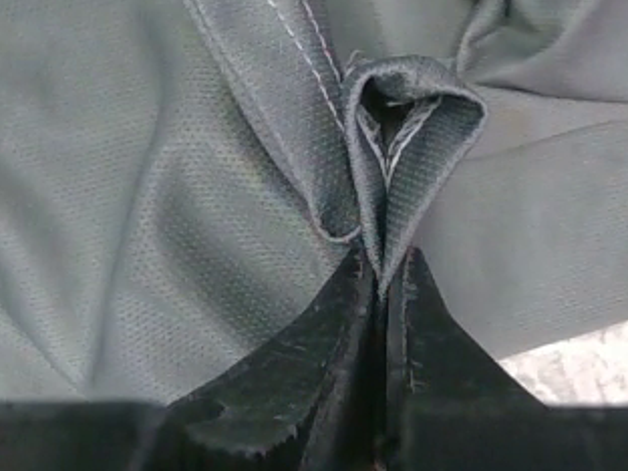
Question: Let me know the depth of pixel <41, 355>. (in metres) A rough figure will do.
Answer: Approx. 0.20 m.

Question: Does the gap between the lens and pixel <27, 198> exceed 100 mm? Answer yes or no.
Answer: Yes.

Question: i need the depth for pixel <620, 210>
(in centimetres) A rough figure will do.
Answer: Approx. 20 cm.

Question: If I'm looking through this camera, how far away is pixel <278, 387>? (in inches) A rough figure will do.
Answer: Approx. 3 in.

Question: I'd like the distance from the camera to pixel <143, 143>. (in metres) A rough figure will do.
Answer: Approx. 0.19 m.

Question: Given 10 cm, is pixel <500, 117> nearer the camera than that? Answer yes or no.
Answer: No.

